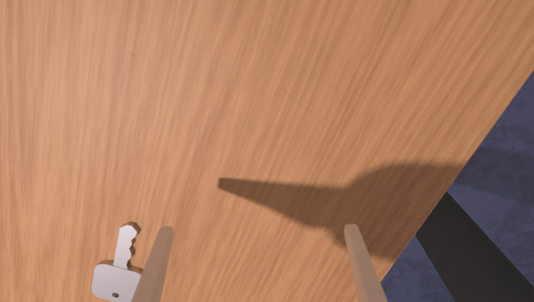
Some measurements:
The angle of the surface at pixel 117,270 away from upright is 89 deg.
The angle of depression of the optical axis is 65 deg.
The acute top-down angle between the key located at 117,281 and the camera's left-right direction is 71 deg.
